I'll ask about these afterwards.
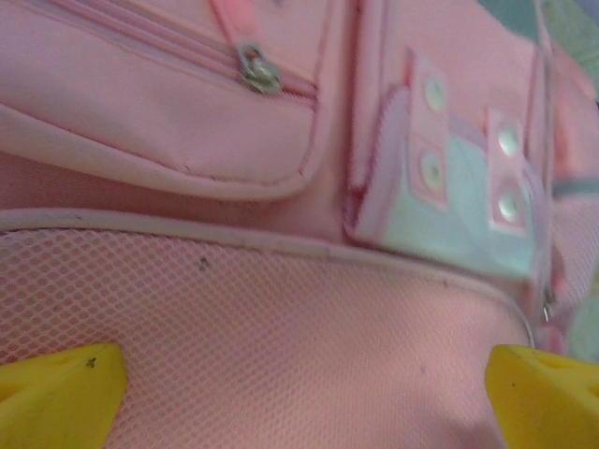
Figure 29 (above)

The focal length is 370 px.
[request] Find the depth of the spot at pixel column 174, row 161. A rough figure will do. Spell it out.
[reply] Eighty-nine millimetres.
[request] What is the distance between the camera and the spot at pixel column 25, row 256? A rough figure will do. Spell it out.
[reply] Seventy-six millimetres.
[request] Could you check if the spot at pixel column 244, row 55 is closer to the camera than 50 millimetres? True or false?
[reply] False.
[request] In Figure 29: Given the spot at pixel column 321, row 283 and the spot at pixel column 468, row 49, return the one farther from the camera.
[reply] The spot at pixel column 468, row 49.
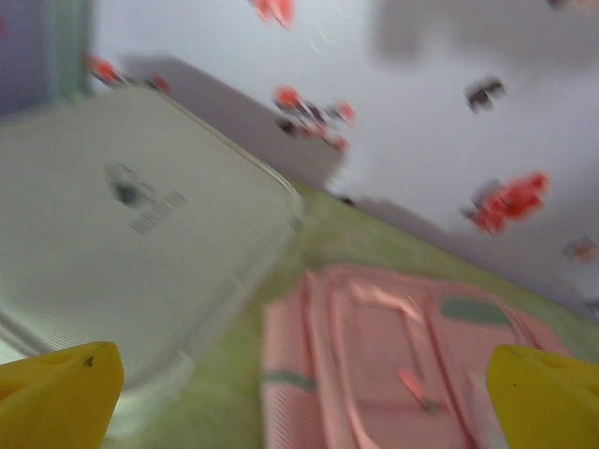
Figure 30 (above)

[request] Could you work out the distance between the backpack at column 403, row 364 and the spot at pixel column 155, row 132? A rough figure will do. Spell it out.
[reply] Three hundred seventeen millimetres.
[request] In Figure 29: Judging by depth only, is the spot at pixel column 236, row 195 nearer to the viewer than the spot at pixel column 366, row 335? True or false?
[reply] True.
